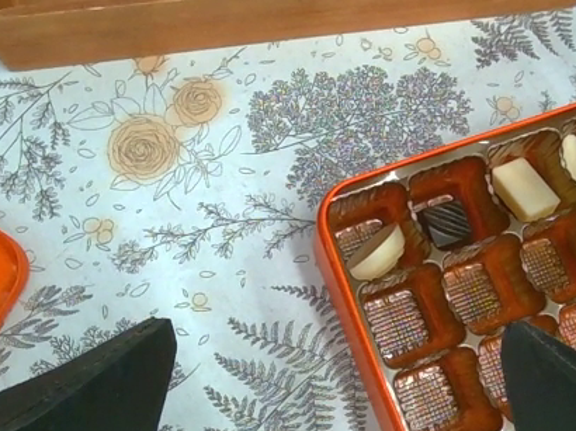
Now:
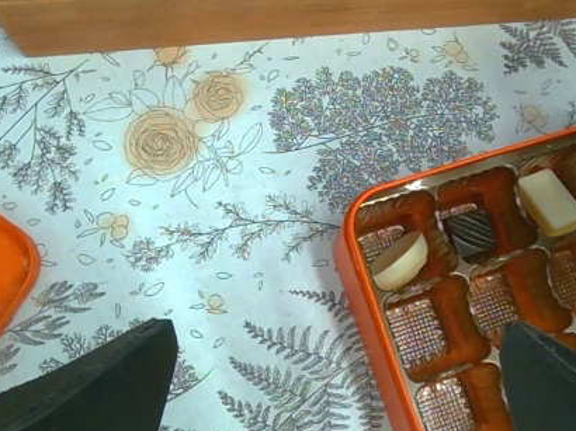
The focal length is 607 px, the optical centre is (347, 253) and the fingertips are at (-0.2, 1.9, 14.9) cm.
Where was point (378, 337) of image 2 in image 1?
[355, 327]
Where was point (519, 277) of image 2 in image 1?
[497, 264]
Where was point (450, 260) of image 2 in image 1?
[424, 249]
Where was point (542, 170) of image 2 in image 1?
[516, 159]
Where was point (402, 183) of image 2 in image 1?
[373, 175]
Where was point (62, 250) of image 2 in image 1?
[50, 255]
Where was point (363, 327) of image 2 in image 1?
[343, 319]
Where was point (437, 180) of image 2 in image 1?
[408, 171]
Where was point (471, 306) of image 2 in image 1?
[447, 293]
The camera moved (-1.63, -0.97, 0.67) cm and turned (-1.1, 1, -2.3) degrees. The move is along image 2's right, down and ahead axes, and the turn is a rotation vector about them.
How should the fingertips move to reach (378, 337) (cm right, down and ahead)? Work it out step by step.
In image 1: (355, 327)
Lens distortion: small
Corrected for the turn = (355, 327) rotated by (1.1, -1, 2.3) degrees = (342, 315)
Parallax in x = 342 − 378 = -36 px
Pixels from centre = 342 − 347 = -5 px
Depth = (focal length × move right − pixels from centre × move ahead) ÷ parallax = (607 × (-1.63) − (-5) × 0.67) ÷ (-36) = (-989.41 − (-3.35)) ÷ (-36) = -986.06 ÷ (-36) = 27.4 cm
Right of the camera = (x − centre x) × depth ÷ focal length = (378 − 347) × 27.4 ÷ 607 = 1.4 cm
Down from the camera = (y − centre y) × depth ÷ focal length = (337 − 253) × 27.4 ÷ 607 = 3.8 cm
From the fingertips = (right, down, depth) − fingertips = (1.4, 3.8, 27.4) − (-0.2, 1.9, 14.9) = (1.6, 1.9, 12.5) cm
If I closed now, would that point be between the fingertips? no
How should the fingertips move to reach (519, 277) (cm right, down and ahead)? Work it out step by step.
In image 1: (497, 264)
Lens distortion: small
Corrected for the turn = (497, 264) rotated by (1.1, -1, 2.3) degrees = (485, 258)
Parallax in x = 485 − 519 = -34 px
Pixels from centre = 485 − 347 = 138 px
Depth = (focal length × move right − pixels from centre × move ahead) ÷ parallax = (607 × (-1.63) − 138 × 0.67) ÷ (-34) = (-989.41 − 92.46) ÷ (-34) = -1081.87 ÷ (-34) = 31.8 cm
Right of the camera = (x − centre x) × depth ÷ focal length = (519 − 347) × 31.8 ÷ 607 = 9.0 cm
Down from the camera = (y − centre y) × depth ÷ focal length = (277 − 253) × 31.8 ÷ 607 = 1.3 cm
From the fingertips = (right, down, depth) − fingertips = (9.0, 1.3, 31.8) − (-0.2, 1.9, 14.9) = (9.2, -0.6, 16.9) cm
If I closed now, would that point be between the fingertips? no
